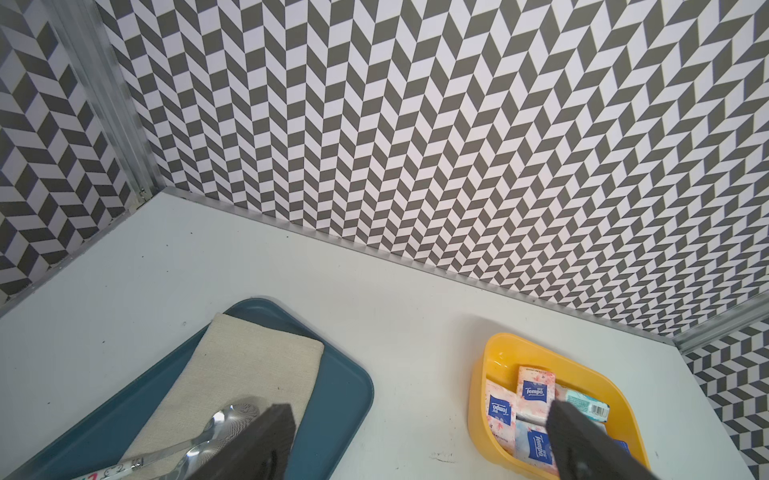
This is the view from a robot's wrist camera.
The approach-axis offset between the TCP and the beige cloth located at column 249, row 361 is 176 millimetres.
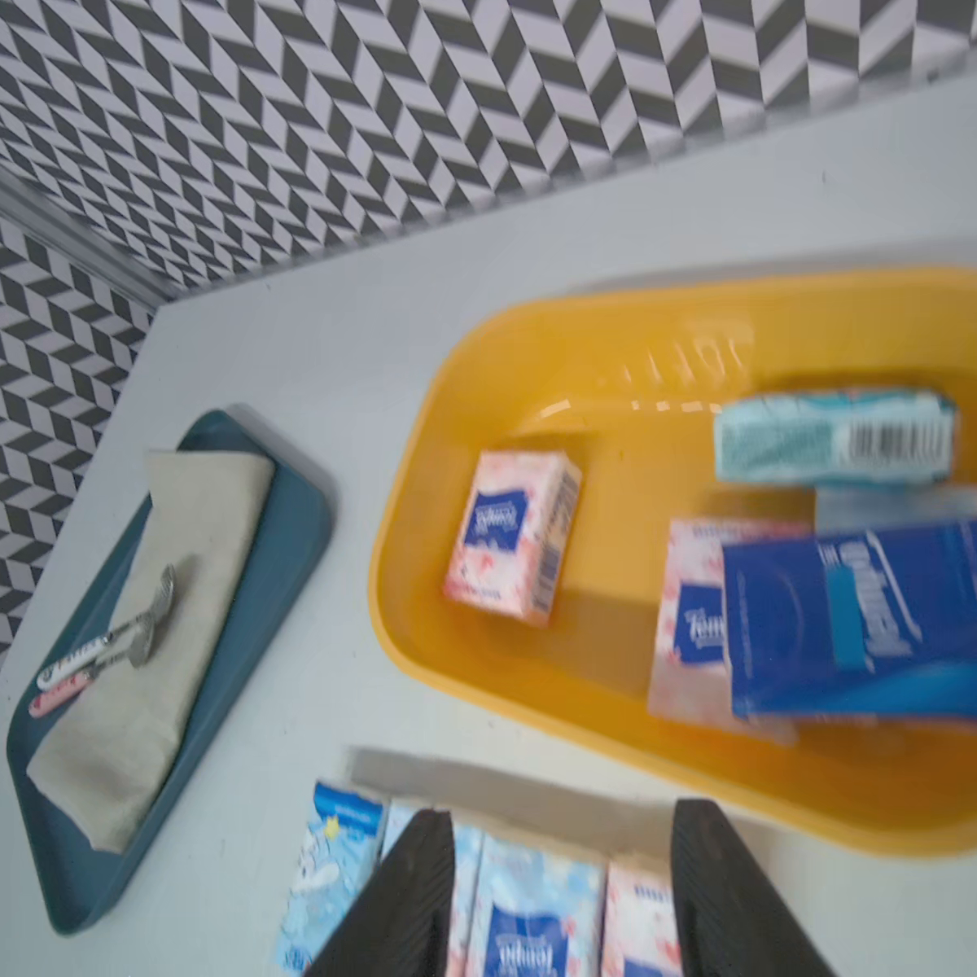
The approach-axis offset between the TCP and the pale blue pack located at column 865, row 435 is 107 millimetres.
